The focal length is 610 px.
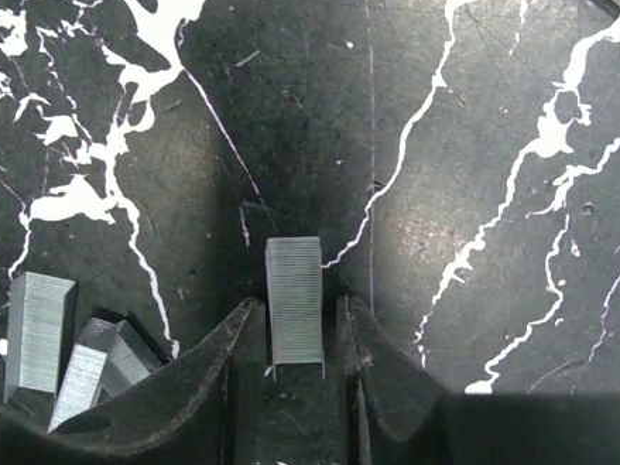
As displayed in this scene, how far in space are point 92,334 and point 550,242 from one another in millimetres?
113

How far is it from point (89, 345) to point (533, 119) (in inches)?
4.52

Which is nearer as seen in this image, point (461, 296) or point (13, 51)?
point (13, 51)

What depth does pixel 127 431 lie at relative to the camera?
0.07 meters

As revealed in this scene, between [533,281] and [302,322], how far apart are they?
5.8 centimetres

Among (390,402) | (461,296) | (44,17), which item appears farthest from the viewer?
(461,296)

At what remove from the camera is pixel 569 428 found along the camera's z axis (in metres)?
0.03

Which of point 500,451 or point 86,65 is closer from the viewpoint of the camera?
point 500,451

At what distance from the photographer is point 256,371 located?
14.3 cm

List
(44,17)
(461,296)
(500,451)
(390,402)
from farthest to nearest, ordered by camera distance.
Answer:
(461,296), (44,17), (390,402), (500,451)

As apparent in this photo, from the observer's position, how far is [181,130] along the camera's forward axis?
136 millimetres

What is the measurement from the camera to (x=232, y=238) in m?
0.15

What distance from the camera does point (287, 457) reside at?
0.556ft

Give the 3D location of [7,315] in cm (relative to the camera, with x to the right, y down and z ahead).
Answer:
(-7.5, 2.1, 15.3)

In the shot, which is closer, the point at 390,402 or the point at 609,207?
the point at 390,402

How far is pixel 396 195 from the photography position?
0.14 meters

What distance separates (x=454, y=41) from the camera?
0.13m

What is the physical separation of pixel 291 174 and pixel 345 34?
0.107ft

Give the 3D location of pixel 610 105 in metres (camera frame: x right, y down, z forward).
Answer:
(0.067, -0.028, 0.134)

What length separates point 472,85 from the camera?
13.2 centimetres

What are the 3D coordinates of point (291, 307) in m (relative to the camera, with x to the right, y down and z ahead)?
(-0.004, 0.018, 0.151)

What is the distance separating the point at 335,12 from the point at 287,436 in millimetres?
109

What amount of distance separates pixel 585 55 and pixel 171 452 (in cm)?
11.5
